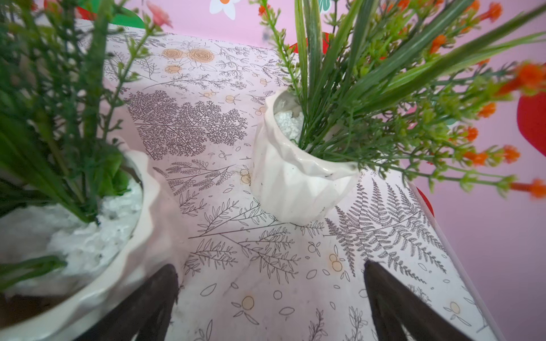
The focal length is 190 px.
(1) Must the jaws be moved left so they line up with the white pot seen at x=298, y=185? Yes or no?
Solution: no
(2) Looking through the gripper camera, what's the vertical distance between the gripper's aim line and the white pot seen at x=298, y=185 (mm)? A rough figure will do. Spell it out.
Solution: up: nineteen millimetres
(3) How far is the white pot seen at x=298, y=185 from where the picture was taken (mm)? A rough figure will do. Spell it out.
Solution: one hundred thirty-one millimetres
